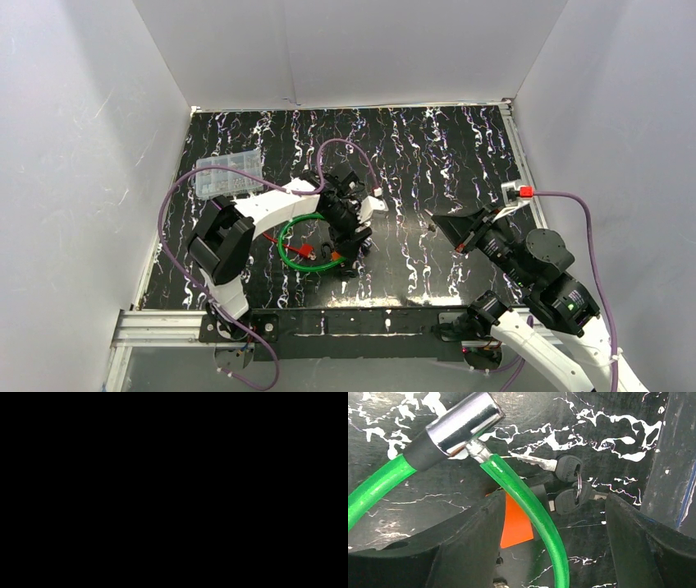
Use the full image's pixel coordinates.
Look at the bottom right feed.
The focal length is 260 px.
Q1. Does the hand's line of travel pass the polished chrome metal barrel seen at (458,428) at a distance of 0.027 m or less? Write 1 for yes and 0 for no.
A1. 0

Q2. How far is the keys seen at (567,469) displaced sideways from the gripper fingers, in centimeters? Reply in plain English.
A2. The off-center distance of the keys seen at (567,469) from the gripper centerline is 1.0 cm right.

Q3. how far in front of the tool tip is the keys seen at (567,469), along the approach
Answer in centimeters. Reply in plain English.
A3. The approach-axis offset between the TCP and the keys seen at (567,469) is 5.1 cm.

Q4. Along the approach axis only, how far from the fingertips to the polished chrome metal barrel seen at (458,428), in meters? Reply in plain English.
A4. The approach depth from the fingertips to the polished chrome metal barrel seen at (458,428) is about 0.025 m.

